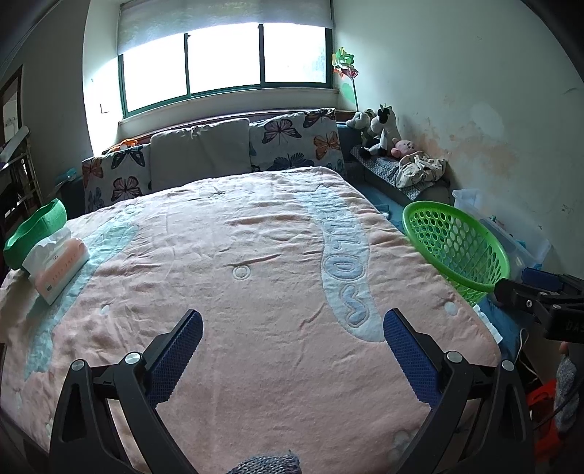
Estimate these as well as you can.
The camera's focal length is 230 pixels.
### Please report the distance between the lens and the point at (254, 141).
It's 112.8cm away.

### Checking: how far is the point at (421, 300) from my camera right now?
Looks like 25.4cm.

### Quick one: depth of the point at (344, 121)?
Somewhere near 150.4cm.

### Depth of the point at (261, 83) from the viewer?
Estimated at 167.1cm.

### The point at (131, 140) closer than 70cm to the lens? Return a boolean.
false

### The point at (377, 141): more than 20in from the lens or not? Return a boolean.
true

